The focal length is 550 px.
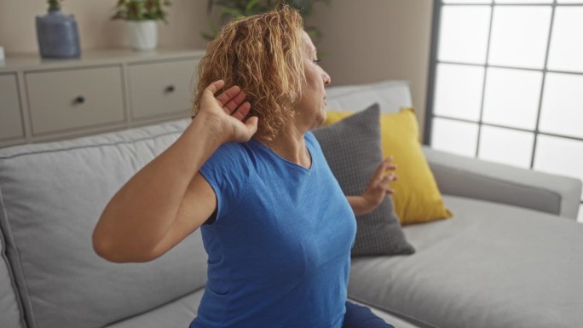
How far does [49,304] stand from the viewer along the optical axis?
128 cm

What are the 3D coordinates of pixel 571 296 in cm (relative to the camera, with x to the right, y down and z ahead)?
(75, 35, 148)

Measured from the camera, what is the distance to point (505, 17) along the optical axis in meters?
3.00

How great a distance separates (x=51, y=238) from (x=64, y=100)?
4.94 ft

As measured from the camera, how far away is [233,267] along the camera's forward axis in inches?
41.0

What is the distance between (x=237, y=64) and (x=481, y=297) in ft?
3.11

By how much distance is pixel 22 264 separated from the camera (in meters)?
1.26

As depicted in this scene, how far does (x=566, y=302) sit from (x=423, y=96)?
2.04 meters

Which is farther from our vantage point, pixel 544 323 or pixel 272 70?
pixel 544 323

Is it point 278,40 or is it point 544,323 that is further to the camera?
point 544,323

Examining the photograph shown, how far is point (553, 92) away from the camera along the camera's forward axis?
289cm

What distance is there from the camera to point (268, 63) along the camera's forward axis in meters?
1.02

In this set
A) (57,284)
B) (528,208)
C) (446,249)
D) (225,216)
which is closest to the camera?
(225,216)

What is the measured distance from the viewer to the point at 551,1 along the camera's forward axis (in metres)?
2.80

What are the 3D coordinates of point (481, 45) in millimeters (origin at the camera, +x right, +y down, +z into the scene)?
(1077, -670, 3129)

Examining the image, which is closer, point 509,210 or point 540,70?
point 509,210

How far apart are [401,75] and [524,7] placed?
783 millimetres

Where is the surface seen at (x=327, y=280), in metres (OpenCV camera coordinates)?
(0.08, 0.24, 1.15)

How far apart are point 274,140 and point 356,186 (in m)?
0.74

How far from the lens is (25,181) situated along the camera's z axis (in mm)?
1268

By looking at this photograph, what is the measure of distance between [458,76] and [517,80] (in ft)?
1.16

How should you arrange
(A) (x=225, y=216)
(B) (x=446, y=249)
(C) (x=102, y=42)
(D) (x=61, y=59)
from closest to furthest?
(A) (x=225, y=216) < (B) (x=446, y=249) < (D) (x=61, y=59) < (C) (x=102, y=42)

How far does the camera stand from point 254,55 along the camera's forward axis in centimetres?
101
